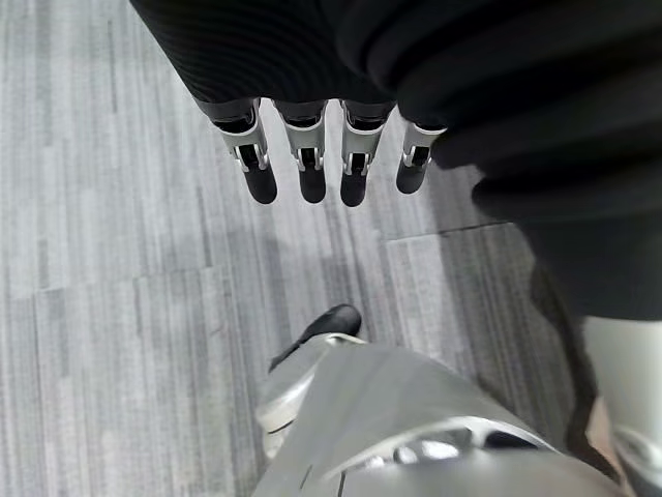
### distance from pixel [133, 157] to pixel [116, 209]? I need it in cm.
9.2

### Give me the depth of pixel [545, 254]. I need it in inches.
2.9

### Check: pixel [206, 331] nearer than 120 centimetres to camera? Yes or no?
yes

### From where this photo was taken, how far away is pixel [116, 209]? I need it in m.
0.515

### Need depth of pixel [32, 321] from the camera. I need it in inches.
19.1

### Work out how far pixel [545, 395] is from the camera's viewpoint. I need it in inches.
20.4

